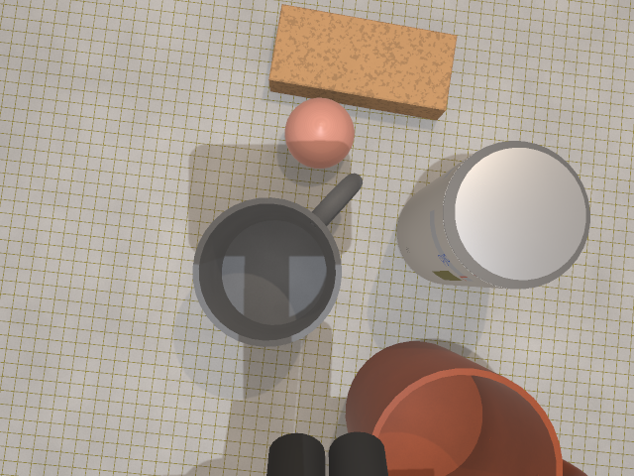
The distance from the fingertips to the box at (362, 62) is 26.8 cm.
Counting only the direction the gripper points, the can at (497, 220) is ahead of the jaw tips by 12.5 cm.
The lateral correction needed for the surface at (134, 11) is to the left.
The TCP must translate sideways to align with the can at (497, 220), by 7.6 cm right.
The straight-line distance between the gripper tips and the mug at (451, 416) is 24.4 cm.
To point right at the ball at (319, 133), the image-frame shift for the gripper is up.
